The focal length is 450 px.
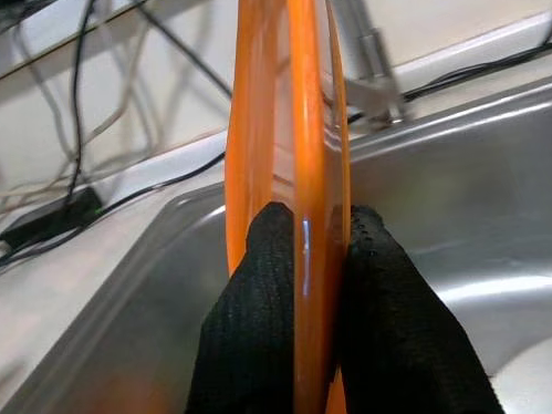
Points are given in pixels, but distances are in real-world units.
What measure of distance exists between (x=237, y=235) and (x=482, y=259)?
28.1 cm

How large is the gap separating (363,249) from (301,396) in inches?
1.03

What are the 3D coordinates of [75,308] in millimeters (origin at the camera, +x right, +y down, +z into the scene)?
(-167, 84, 373)

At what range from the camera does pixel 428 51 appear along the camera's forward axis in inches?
16.73

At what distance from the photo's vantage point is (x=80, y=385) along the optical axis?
299mm

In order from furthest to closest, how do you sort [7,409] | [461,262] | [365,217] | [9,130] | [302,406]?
1. [9,130]
2. [461,262]
3. [7,409]
4. [365,217]
5. [302,406]

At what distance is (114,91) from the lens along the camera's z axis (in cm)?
51.3

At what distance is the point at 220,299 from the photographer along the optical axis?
69mm

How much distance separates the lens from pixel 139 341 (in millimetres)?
352

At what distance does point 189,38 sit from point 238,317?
45.0 cm

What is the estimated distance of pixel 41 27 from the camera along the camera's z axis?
459mm

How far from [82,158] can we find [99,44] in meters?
0.15

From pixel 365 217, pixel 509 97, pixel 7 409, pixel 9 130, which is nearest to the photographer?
pixel 365 217

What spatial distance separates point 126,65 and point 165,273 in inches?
9.70

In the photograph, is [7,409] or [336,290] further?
[7,409]

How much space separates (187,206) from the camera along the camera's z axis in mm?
460

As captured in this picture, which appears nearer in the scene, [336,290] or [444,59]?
[336,290]

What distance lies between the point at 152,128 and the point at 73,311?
24.6cm

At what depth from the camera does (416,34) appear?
0.42m

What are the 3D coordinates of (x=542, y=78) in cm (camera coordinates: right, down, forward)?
(21.7, -10.5, 34.5)

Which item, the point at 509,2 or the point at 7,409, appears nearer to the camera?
the point at 7,409

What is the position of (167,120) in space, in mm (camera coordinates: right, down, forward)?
(-130, -104, 525)

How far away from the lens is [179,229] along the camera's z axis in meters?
0.43
